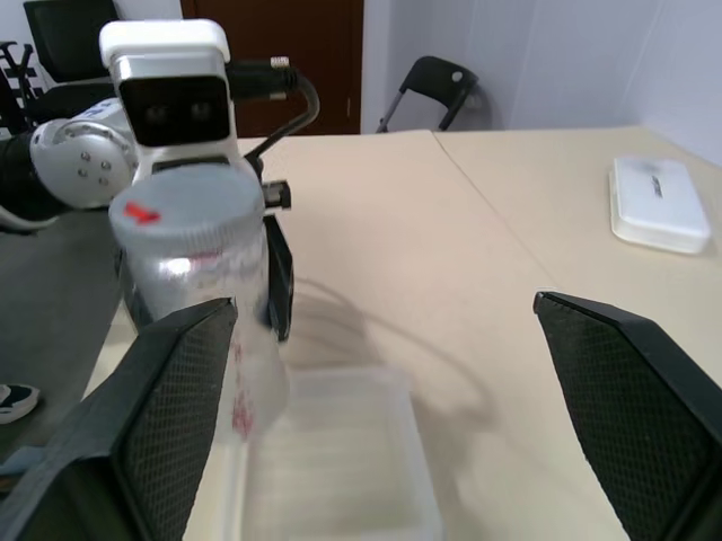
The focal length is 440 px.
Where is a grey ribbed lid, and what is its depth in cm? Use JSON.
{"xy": [188, 209], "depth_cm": 13.4}
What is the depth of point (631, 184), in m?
0.50
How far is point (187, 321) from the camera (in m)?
0.08
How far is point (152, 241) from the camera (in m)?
0.13
